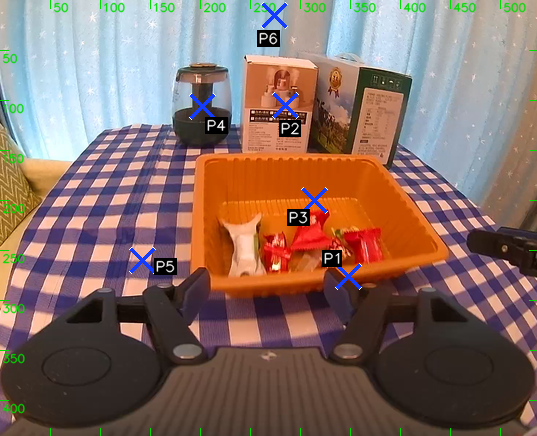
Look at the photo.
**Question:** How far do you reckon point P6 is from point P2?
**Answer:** about 0.413 m

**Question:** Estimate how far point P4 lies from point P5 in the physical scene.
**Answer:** about 0.347 m

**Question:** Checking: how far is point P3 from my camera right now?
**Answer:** about 0.415 m

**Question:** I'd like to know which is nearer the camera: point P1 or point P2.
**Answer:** point P1

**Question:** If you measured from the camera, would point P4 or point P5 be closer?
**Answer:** point P5

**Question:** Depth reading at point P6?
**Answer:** about 0.646 m

